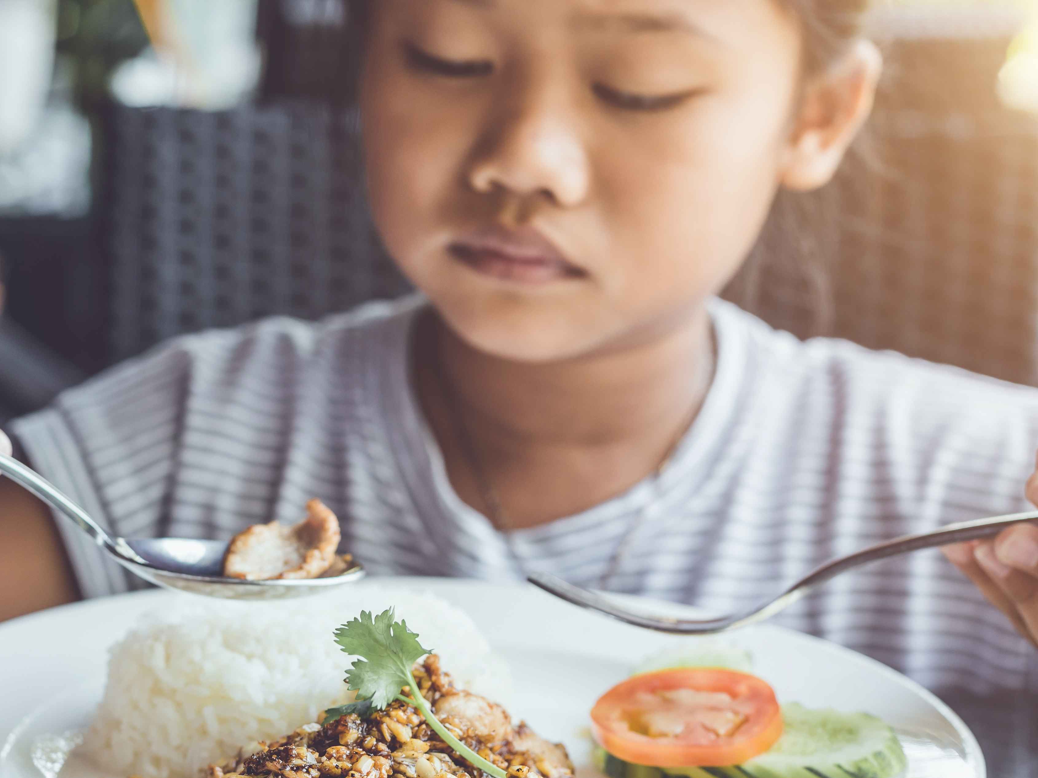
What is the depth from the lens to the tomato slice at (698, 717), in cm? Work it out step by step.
Edge pixels: (591, 717), (782, 717)
Physical size parallel to the image plane ≈ 4.7 cm
Apparent size = 782 - 591 = 191 px
Focal length ≈ 2450 px
Distance = focal length * physical size / apparent size = 2450 * 4.7 / 191 = 60.3 cm
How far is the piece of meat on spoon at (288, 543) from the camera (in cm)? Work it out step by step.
Edge pixels: (224, 575), (339, 524)
Physical size parallel to the image plane ≈ 3.2 cm
Apparent size = sqrt((339 - 224)^2 + (575 - 524)^2) = 126 px
Distance = focal length * physical size / apparent size = 2450 * 3.2 / 126 = 62.2 cm
